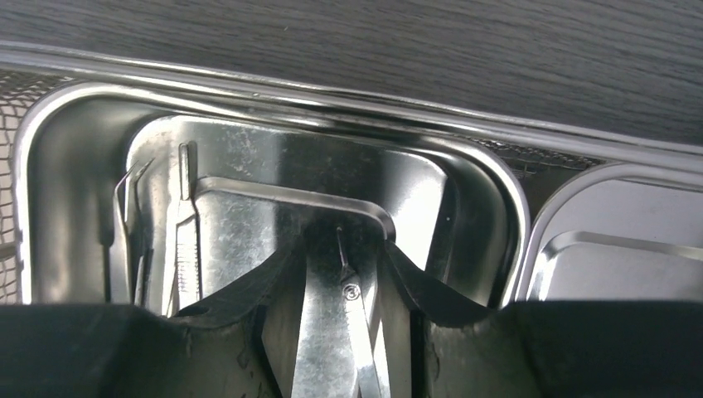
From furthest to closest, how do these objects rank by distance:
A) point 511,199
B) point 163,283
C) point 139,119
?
1. point 163,283
2. point 139,119
3. point 511,199

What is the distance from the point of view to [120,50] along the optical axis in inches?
5.88

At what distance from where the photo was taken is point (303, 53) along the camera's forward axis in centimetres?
14.9

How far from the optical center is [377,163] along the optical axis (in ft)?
0.492

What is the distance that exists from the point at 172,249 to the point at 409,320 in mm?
125

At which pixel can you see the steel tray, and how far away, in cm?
[497,178], 11.2 cm

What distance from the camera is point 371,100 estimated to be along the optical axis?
9.0 centimetres

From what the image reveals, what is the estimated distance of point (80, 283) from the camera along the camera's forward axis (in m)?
0.141

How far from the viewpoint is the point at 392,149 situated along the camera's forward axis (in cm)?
14.8

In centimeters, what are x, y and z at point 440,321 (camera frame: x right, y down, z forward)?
(1.6, 2.1, 6.2)

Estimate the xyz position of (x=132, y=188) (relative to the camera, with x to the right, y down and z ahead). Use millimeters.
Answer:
(-92, -6, 152)

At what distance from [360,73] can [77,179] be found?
116 millimetres

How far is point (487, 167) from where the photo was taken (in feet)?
0.362

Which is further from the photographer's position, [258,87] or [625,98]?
[625,98]

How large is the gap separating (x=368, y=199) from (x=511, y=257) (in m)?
0.062

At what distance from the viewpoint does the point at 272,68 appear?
151 millimetres

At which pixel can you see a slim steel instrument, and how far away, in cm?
(352, 293), 16.2 cm

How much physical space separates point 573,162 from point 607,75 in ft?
0.248

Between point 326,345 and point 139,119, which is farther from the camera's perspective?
point 326,345
